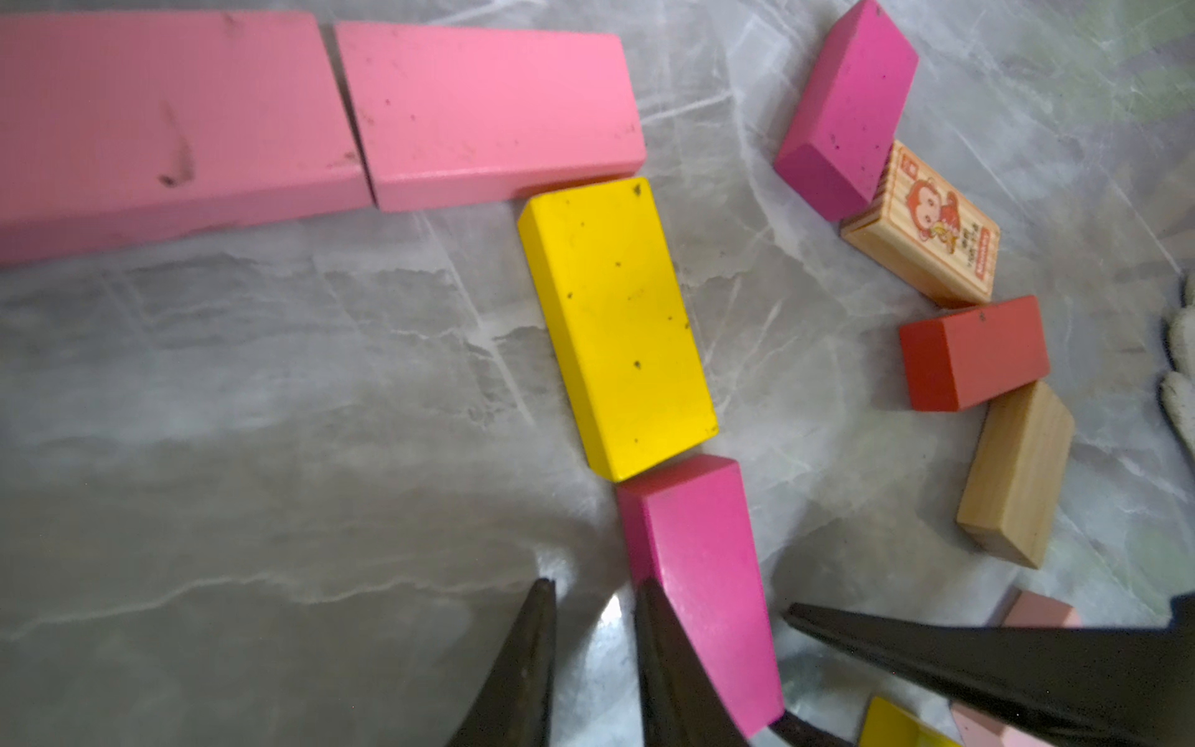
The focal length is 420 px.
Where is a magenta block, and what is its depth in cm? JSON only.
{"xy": [698, 582], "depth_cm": 9.6}
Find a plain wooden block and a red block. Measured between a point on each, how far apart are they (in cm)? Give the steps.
Plain wooden block: at (1016, 475), depth ≈ 14.9 cm
Red block: at (976, 353), depth ≈ 14.3 cm
Difference in the image plane ≈ 4.5 cm
Depth difference = 14.9 − 14.3 = 0.6 cm
Straight-line distance = √(difference in the image plane² + depth difference²) = √(4.5² + 0.6²) = 4.5 cm
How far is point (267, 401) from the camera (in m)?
0.08
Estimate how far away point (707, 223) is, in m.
0.12
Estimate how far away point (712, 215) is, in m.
0.12
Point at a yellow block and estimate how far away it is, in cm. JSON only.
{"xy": [618, 324], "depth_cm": 9.4}
